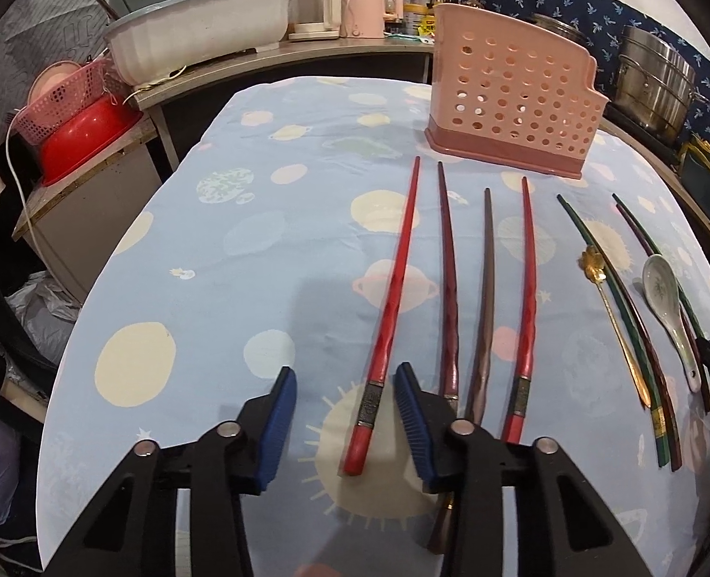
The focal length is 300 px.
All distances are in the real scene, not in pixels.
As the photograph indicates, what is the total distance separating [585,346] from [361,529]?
150mm

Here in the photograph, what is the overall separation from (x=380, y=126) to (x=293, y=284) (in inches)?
8.39

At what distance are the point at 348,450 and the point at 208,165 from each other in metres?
0.27

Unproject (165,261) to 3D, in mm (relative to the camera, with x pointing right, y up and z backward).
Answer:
(-126, 19, -168)

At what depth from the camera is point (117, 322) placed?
137 mm

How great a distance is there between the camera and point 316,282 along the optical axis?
6.17 inches

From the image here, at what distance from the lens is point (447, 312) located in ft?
0.48

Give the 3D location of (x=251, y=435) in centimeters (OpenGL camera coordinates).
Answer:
(-3.0, -4.3, -7.5)

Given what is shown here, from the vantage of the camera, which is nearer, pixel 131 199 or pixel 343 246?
pixel 343 246

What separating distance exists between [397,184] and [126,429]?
235 millimetres

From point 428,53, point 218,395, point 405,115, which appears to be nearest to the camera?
point 218,395

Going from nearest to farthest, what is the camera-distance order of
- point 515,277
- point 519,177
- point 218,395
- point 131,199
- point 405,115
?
point 218,395 < point 515,277 < point 519,177 < point 405,115 < point 131,199

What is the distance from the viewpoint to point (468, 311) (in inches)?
5.75

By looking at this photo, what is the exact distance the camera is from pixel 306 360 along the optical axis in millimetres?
130

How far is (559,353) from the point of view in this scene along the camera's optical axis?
12.9cm

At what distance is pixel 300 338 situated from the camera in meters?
0.14

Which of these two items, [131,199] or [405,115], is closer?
[405,115]

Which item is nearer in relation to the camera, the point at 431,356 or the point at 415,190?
the point at 431,356

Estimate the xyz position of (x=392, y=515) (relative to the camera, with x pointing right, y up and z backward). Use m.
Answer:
(0.016, -0.087, -0.088)

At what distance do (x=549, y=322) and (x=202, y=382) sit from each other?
0.18 metres

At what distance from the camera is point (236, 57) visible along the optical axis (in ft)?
1.49

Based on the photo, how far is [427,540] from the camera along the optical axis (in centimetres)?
8.0

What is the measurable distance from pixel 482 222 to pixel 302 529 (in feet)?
0.67
